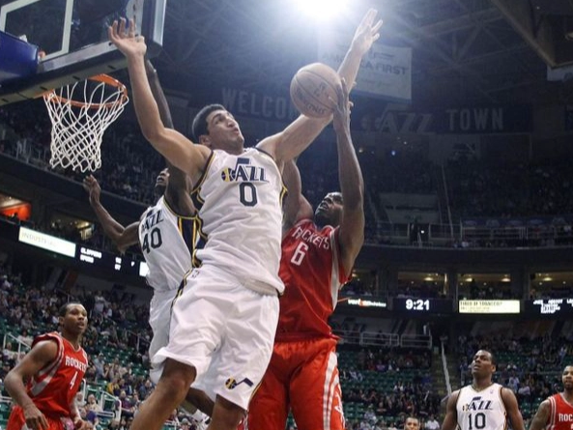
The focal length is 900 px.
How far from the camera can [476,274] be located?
129 feet

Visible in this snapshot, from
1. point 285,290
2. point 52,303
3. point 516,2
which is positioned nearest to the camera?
point 285,290

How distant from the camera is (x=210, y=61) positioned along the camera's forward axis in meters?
34.6

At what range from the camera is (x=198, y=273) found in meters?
3.96

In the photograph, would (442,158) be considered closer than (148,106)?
No

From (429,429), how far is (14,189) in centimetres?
1622

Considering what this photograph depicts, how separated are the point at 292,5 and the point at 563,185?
49.1ft

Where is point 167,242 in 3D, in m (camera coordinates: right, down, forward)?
(-0.77, 0.18, 5.77)

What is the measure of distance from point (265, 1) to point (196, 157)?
26549 mm

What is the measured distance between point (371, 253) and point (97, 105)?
85.4 ft

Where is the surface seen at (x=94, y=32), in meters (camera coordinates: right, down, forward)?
(-1.45, -1.37, 6.72)

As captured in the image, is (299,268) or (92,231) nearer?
(299,268)

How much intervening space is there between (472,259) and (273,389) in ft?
108

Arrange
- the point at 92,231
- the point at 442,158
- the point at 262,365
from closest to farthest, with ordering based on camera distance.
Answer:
1. the point at 262,365
2. the point at 92,231
3. the point at 442,158

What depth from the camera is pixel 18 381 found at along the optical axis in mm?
5202

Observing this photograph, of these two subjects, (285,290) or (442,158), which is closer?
(285,290)

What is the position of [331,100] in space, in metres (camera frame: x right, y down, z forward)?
(0.22, -0.56, 4.48)

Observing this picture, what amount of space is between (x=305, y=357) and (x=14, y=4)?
466 centimetres

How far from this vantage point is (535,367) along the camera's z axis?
33553 millimetres

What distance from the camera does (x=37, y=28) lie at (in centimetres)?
726

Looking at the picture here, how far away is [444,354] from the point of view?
3658 cm

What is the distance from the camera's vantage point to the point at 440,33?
31.3m

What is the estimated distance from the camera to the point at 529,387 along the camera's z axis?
105 feet
